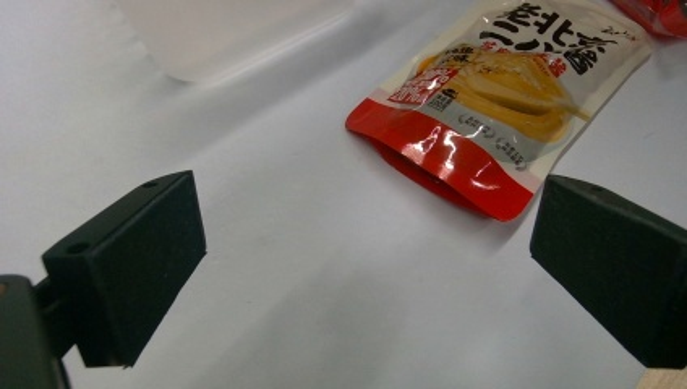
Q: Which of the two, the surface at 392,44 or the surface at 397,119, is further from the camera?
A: the surface at 392,44
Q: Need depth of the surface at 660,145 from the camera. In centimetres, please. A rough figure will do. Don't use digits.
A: sixteen centimetres
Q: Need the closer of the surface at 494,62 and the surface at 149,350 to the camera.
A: the surface at 149,350
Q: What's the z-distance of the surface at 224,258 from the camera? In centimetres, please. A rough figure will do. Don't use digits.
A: fifteen centimetres
